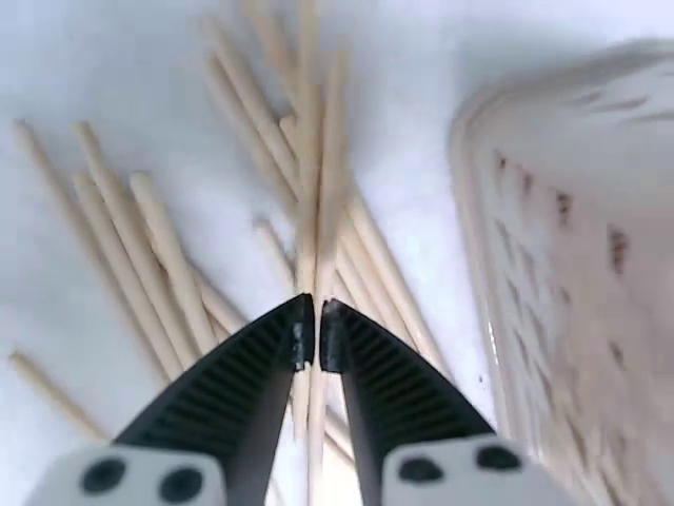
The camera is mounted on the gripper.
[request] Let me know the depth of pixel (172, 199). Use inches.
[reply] Close to 5.8 in.
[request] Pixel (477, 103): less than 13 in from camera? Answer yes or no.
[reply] yes
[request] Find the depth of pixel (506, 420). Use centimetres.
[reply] The camera is 17.3 cm from pixel (506, 420).
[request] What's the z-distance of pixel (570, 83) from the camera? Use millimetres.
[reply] It's roughly 131 mm from the lens.
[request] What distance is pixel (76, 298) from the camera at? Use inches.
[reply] Depth: 6.3 in.
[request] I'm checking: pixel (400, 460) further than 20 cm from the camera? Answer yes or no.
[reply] no
